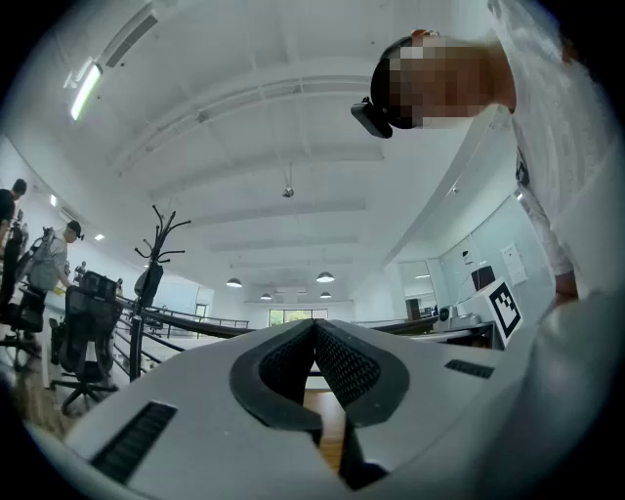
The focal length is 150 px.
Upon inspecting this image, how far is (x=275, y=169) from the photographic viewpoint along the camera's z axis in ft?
7.507

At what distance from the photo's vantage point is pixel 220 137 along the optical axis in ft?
5.535

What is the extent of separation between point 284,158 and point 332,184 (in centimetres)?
96.9

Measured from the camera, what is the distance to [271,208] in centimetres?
308.6

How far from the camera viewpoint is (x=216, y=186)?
246.3 centimetres

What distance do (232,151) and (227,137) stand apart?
0.261 metres

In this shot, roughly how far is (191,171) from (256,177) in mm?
1301

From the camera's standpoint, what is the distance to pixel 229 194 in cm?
268.8

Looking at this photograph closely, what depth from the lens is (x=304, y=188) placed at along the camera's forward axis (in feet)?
8.845

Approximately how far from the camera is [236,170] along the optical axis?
2248 mm

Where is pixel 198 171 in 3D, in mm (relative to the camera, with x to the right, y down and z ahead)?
(-2144, -1505, 2130)

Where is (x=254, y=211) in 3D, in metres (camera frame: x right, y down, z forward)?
(-1.347, -0.921, 3.132)

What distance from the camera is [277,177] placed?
2.425m

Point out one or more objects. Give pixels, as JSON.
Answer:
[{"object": "coat rack", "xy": [156, 255]}]
